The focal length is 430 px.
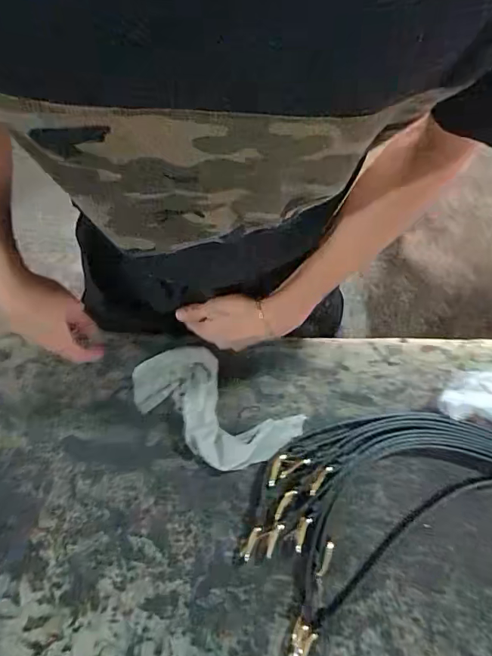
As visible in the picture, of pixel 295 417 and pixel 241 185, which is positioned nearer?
pixel 241 185

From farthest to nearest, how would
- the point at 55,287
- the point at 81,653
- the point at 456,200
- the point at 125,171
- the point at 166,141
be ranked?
the point at 456,200
the point at 81,653
the point at 55,287
the point at 125,171
the point at 166,141

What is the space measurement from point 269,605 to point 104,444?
0.937ft

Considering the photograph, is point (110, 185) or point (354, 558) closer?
point (110, 185)

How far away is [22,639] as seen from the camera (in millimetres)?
506

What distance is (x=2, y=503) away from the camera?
542 mm

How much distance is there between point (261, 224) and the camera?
34.3 cm

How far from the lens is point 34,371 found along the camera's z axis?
57.5cm

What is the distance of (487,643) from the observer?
0.508 meters

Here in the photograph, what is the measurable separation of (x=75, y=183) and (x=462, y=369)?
526 millimetres

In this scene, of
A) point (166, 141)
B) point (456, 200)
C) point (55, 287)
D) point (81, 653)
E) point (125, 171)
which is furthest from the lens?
point (456, 200)

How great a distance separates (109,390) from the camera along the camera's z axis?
576mm

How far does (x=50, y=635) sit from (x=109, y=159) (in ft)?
1.812

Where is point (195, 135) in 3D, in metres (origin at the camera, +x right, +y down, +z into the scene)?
(-0.027, -0.101, 0.224)

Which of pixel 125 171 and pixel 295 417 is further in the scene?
pixel 295 417

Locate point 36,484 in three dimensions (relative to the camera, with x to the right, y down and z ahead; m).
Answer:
(-0.269, 0.201, 0.549)

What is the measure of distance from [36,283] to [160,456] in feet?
0.888

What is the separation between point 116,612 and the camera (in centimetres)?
51.6

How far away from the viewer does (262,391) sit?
0.567 metres

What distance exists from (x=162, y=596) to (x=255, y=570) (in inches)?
4.57

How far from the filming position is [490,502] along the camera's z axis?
52.8 cm

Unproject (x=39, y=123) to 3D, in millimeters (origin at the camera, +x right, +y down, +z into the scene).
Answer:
(-104, -103, 215)

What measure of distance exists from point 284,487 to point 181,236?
34.6 cm
